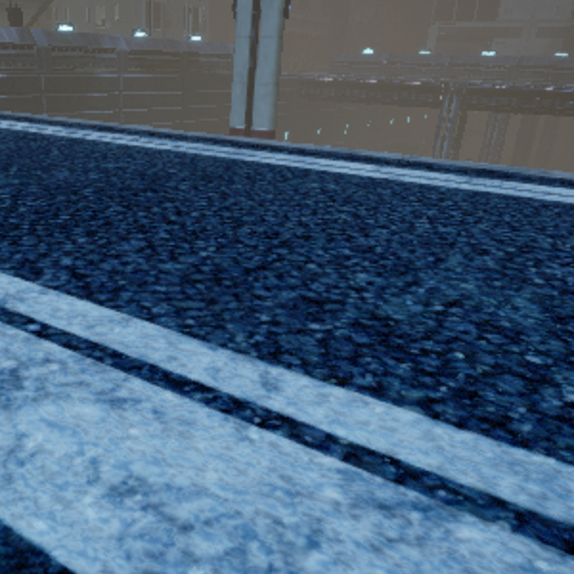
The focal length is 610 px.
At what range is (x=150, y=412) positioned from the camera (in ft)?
3.79

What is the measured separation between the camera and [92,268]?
1.96 m

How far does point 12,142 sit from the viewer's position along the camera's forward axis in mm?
4802

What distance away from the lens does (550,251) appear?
261cm

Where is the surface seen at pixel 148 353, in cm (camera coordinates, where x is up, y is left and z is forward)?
(-16, 33, 141)

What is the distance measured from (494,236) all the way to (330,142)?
63031mm

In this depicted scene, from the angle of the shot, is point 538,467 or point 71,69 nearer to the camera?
point 538,467

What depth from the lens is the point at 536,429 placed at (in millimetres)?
1259

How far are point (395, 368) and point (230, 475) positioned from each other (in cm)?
59

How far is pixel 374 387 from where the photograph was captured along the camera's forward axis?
4.45ft

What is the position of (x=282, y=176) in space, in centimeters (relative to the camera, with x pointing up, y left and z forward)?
(66, 6, 394)

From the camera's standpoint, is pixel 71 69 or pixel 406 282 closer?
pixel 406 282

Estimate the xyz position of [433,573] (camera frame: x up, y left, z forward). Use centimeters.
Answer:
(-40, -20, 85)

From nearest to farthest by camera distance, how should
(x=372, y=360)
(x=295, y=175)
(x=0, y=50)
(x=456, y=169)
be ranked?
(x=372, y=360), (x=295, y=175), (x=456, y=169), (x=0, y=50)

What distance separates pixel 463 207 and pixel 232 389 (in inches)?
93.3

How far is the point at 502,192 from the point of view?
386 centimetres

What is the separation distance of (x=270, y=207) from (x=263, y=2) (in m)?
25.4

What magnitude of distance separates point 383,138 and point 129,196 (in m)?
74.7

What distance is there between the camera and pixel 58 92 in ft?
108

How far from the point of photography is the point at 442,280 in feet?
7.03

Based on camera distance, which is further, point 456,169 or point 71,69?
point 71,69

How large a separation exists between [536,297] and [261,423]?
121cm

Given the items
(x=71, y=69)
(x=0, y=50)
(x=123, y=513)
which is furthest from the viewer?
(x=71, y=69)
